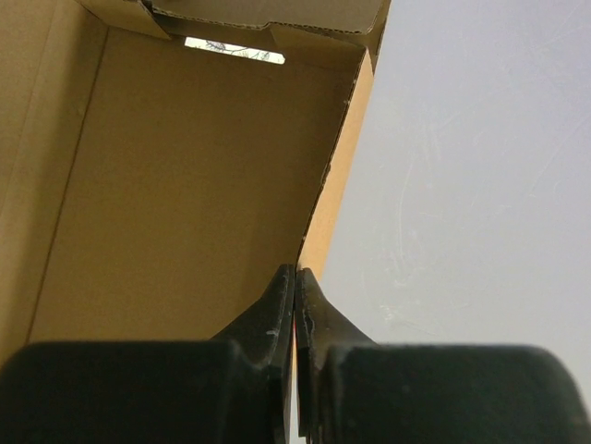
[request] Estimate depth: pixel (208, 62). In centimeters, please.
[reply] 17.7 centimeters
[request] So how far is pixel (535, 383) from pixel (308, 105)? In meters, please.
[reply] 0.153 meters
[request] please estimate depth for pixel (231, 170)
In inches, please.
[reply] 7.0 inches
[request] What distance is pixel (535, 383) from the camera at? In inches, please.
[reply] 1.2 inches
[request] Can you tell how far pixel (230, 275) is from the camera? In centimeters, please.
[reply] 18.1 centimeters
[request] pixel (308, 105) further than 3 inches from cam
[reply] Yes
